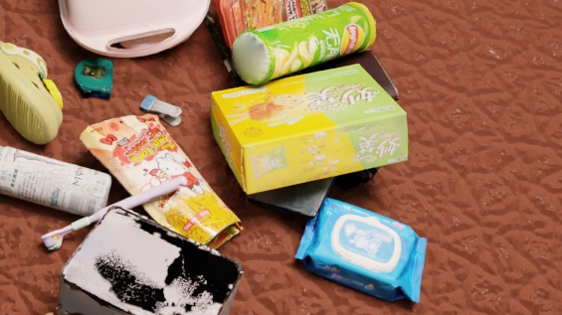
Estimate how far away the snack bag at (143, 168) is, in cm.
112.8
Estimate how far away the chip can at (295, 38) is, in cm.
121.9
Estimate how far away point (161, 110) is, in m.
1.202
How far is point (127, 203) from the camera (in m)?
1.066
